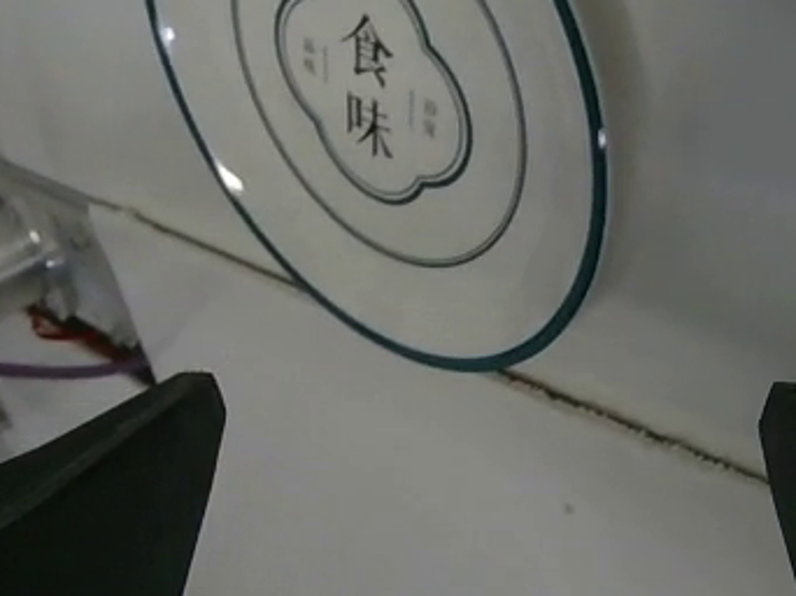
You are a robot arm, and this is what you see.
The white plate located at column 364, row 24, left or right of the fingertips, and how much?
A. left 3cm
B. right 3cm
A. left 3cm
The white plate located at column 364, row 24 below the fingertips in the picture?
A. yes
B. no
B. no
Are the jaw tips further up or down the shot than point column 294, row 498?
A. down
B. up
B. up
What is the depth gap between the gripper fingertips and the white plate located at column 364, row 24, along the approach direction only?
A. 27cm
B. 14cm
B. 14cm
